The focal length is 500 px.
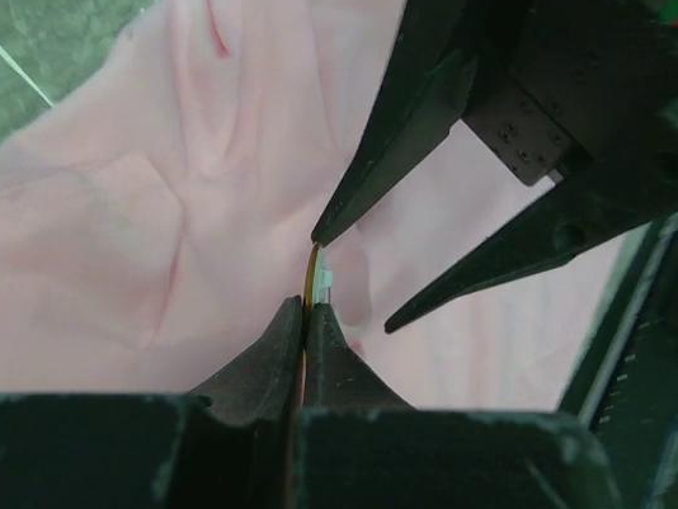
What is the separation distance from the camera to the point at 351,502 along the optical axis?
0.03 meters

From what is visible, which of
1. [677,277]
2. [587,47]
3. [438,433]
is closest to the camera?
[438,433]

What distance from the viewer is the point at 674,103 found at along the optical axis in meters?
0.10

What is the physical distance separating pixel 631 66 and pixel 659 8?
1.3cm

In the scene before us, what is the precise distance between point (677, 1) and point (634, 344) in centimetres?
36.2

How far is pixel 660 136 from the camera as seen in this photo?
0.337 ft

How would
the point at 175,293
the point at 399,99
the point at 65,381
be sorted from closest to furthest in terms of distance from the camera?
the point at 399,99 < the point at 65,381 < the point at 175,293

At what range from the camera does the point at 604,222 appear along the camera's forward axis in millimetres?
125

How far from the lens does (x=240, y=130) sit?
0.28 metres

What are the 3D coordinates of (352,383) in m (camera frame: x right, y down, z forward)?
(0.002, 0.022, 0.086)

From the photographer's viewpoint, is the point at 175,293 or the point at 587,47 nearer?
the point at 587,47

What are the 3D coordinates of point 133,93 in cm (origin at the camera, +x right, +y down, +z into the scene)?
(-10.5, -8.3, 25.2)

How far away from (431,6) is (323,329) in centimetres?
8.7

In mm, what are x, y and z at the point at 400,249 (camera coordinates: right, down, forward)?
(39, -3, 314)

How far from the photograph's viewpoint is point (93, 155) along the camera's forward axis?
0.24 m

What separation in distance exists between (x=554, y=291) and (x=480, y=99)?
0.765ft

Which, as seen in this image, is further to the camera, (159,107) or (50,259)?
(159,107)

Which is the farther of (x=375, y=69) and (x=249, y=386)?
(x=375, y=69)

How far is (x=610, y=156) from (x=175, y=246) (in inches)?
7.29

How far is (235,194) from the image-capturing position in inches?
10.69

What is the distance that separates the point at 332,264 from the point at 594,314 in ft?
0.76

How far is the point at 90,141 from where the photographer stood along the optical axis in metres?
0.24

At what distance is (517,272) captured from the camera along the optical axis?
0.486 feet
